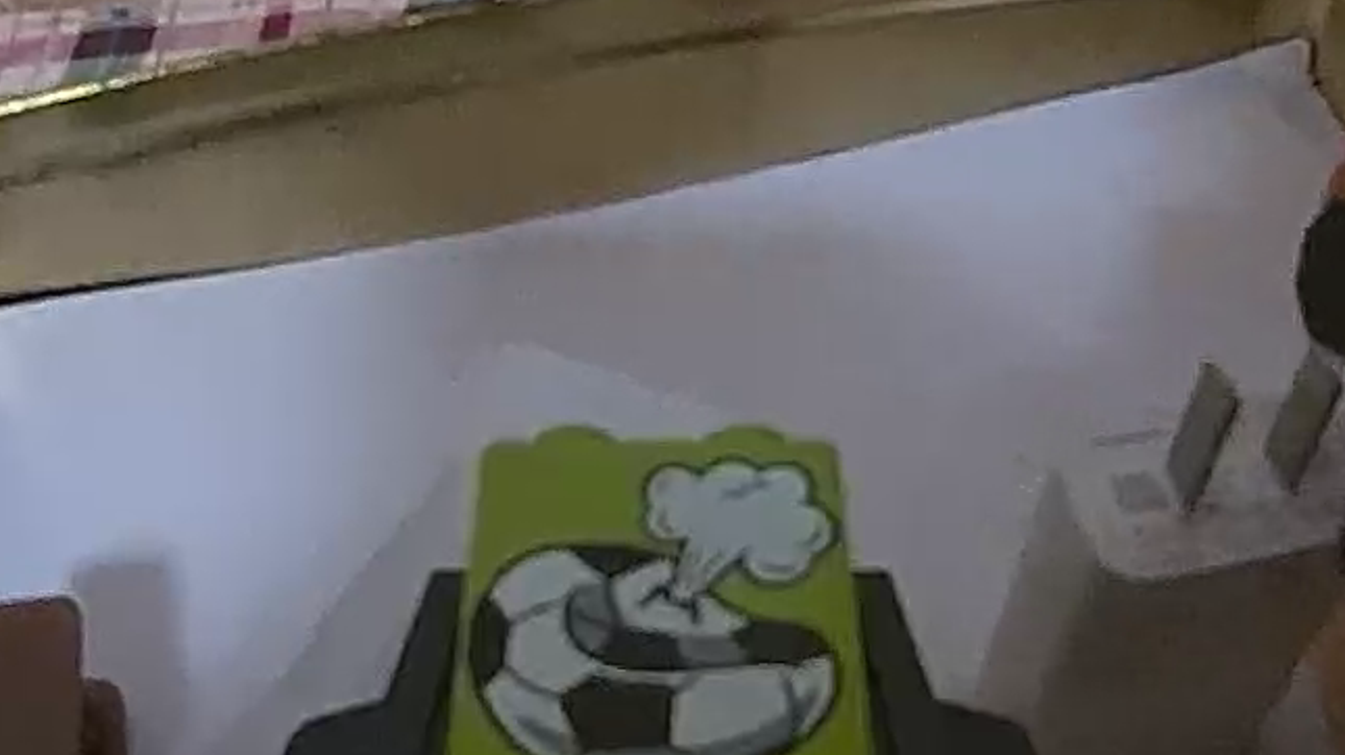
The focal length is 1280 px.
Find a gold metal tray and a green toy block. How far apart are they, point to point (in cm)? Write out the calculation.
Gold metal tray: pixel (501, 111), depth ~ 21.1 cm
Green toy block: pixel (664, 741), depth ~ 8.9 cm
Difference in the image plane ~ 6.8 cm
Depth difference = 21.1 - 8.9 = 12.2 cm
Total distance = sqrt(difference in the image plane**2 + depth difference**2) = sqrt(6.8**2 + 12.2**2) = 14.0 cm
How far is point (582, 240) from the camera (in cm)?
21.9
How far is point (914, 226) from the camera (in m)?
0.223
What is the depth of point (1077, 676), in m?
0.127
